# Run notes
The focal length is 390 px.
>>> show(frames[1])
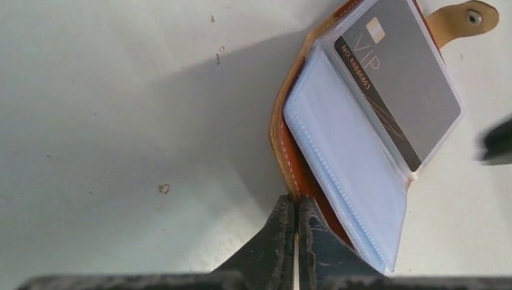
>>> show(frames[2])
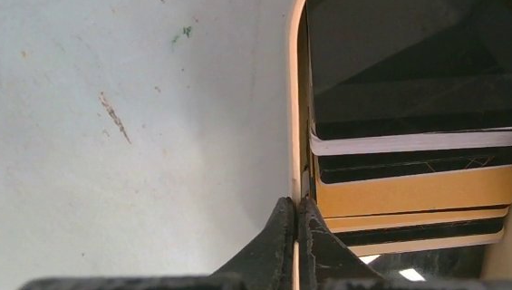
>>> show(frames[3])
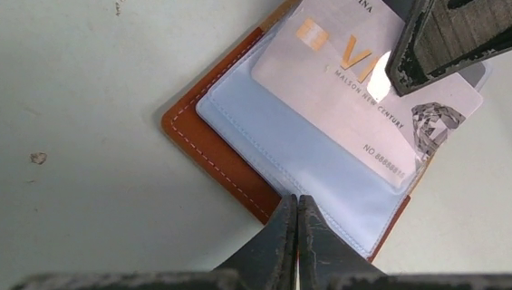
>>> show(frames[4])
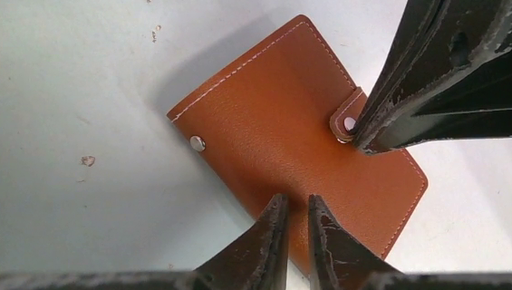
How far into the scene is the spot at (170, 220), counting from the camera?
The camera is 5.9 inches from the spot at (170, 220).

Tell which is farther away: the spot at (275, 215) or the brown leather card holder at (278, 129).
I'd go with the brown leather card holder at (278, 129).

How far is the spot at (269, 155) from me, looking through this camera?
6.1 inches, roughly.

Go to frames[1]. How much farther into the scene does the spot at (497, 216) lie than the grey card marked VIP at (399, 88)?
The gap is 2.9 inches.

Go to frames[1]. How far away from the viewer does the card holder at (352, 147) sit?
The camera is 6.6 inches from the card holder at (352, 147).

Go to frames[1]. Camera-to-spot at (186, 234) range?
6.1 inches from the camera.

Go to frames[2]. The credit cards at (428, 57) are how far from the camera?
Approximately 5.4 inches.

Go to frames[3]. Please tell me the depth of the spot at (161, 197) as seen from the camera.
5.5 inches, roughly.

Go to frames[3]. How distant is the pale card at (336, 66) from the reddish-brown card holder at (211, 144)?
About 2.3 inches.

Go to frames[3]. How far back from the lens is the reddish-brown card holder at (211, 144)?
I'd say 5.7 inches.

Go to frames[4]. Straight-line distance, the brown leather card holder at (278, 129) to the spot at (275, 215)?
Around 1.9 inches.

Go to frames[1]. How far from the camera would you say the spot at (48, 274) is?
It's 5.2 inches away.

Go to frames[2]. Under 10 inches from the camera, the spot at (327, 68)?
Yes.

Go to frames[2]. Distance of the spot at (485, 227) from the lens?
The depth is 6.4 inches.

